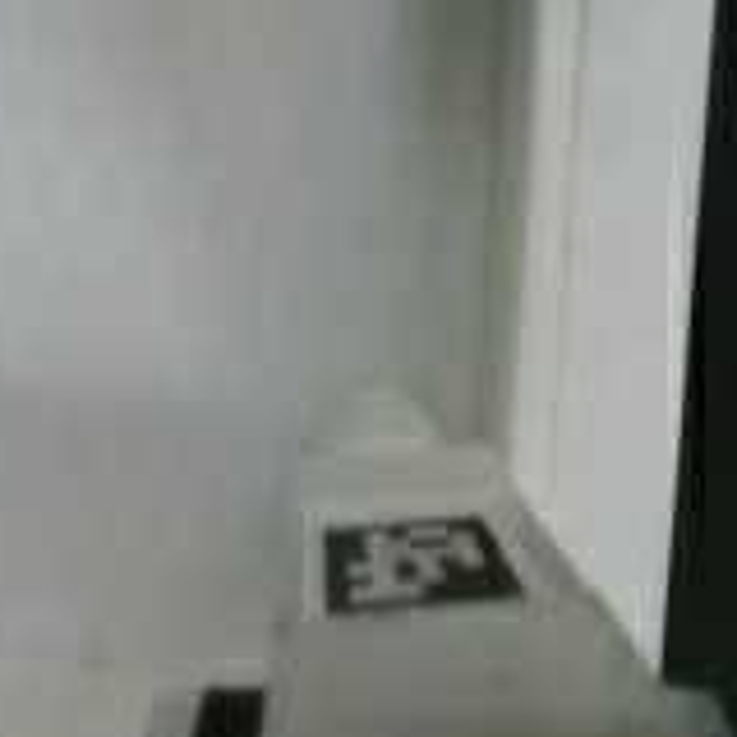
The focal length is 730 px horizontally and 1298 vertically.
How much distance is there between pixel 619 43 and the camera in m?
0.113

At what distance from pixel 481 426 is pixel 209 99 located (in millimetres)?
62

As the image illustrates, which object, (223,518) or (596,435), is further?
(223,518)

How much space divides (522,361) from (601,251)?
16mm

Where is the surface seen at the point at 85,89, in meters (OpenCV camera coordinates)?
(-0.052, -0.029, 0.134)

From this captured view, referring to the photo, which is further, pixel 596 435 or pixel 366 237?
pixel 366 237

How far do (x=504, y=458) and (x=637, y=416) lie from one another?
22 millimetres

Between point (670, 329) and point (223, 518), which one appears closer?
point (670, 329)

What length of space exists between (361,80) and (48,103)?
5.7 cm

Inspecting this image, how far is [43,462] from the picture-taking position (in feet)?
0.461

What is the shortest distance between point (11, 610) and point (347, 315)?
7.2cm

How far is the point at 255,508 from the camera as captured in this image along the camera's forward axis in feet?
0.473

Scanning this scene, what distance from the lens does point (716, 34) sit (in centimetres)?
14.2

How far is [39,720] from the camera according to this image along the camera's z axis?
0.421 ft

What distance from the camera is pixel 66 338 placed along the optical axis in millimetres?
139

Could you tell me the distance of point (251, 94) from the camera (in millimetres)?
137

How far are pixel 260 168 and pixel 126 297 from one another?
2.9 centimetres

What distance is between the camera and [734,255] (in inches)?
5.72

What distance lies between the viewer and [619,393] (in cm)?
11.8

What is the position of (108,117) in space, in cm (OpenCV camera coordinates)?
(-4.8, -2.6, 13.5)

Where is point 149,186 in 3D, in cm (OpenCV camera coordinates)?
(-4.1, -1.9, 13.7)
